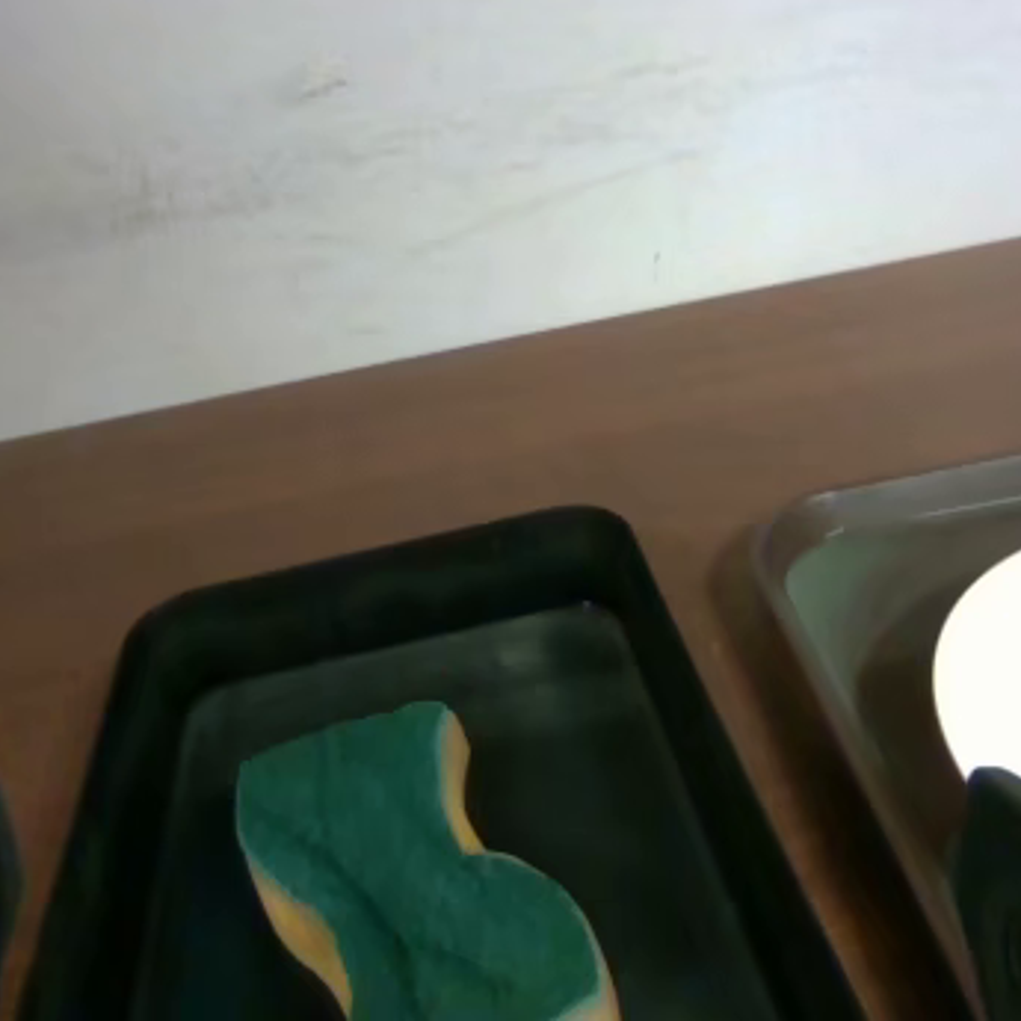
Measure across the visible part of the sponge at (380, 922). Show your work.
Actual span ≈ 5.6 cm
Opposite edges: (309, 969), (493, 850)
Span in pixels = √((493 − 309)² + (969 − 850)²) = 219 px
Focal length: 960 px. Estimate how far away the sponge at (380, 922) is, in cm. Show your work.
Distance = focal length × actual span ÷ span in pixels = 960 × 5.6 ÷ 219 = 24.5 cm
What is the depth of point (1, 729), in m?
0.370
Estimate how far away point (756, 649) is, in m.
0.331
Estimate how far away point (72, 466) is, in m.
0.566
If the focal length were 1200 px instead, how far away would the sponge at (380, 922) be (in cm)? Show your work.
Distance = focal length × actual span ÷ span in pixels = 1200 × 5.6 ÷ 219 = 30.7 cm
